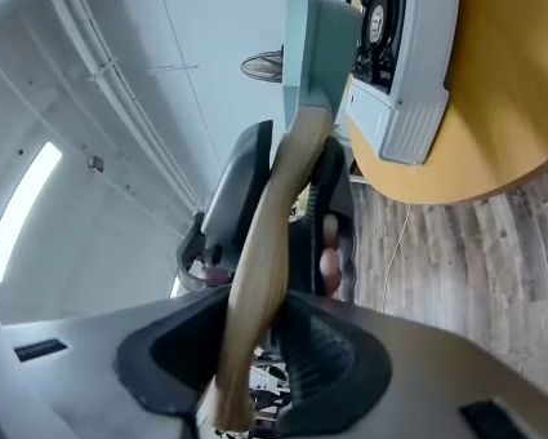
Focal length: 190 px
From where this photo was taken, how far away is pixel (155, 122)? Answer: Depth: 2.428m.
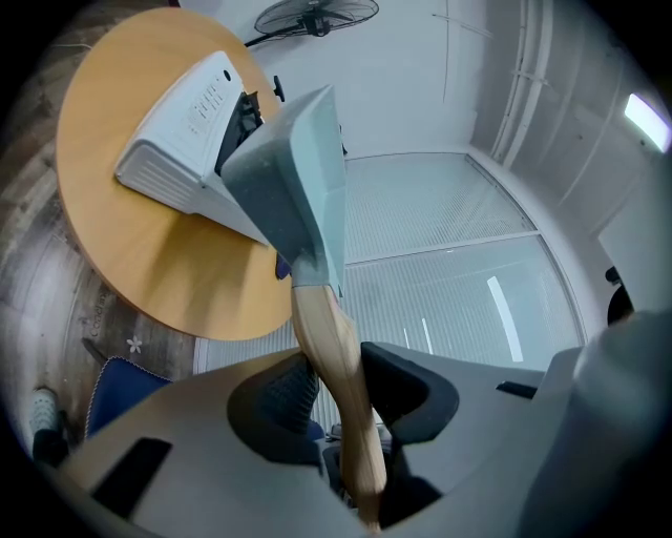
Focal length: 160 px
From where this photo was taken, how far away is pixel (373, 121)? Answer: Depth: 1.162m.
